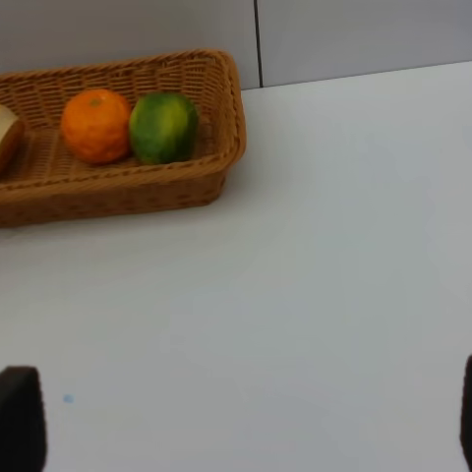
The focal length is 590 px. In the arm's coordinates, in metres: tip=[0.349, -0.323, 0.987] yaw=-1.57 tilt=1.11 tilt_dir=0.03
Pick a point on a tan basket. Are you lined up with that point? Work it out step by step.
Tan basket: pixel (46, 186)
Going straight down, the gripper lands: below the image
Offset right in the image ≈ -0.176 m
Offset up in the image ≈ 0.311 m
Image right, in the arm's axes = (cos(yaw), sin(yaw)) = (cos(-1.57), sin(-1.57)) = (0.001, -1.000)
Image up, in the arm's axes = (-sin(yaw), cos(yaw)) = (1.000, 0.001)
Move = offset right * image right + offset up * image up = -0.176 * (0.001, -1.000) + 0.311 * (1.000, 0.001) = (0.311, 0.176) m
New position = tip + move = (0.349, -0.323) + (0.311, 0.176) = (0.660, -0.147) m
Distance to move = sqrt(0.311^2 + 0.176^2) = 0.357 m
Lined up (within 0.02 m)? 0.357 >= 0.02, so no
